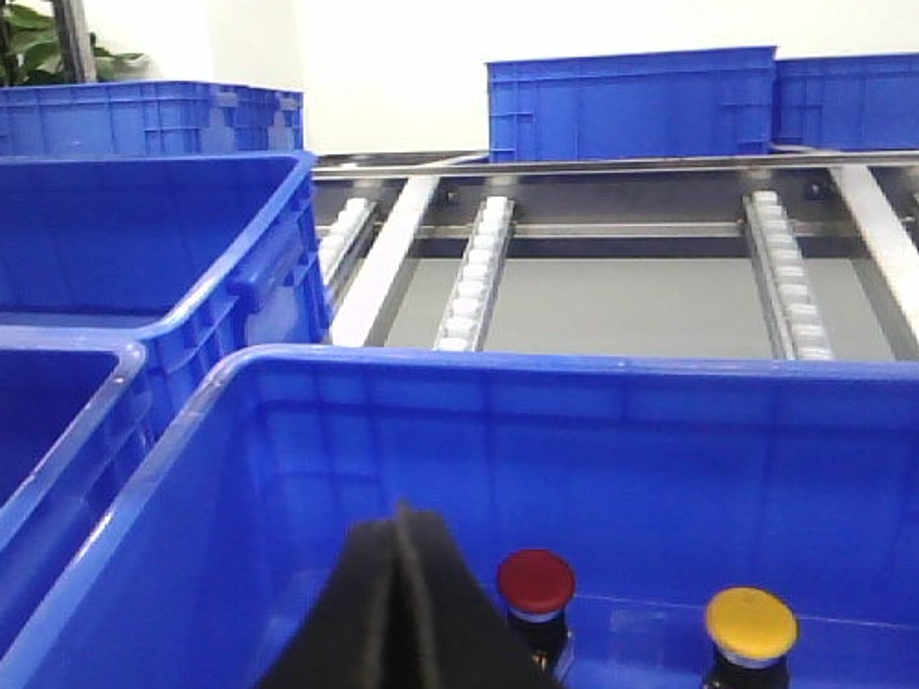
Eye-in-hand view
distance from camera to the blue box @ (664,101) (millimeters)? It's roughly 1423 millimeters from the lens.
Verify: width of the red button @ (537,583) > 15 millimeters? yes
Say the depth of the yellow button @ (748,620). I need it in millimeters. That's 415 millimeters.
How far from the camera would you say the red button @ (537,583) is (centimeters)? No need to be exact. Its depth is about 45 centimeters.
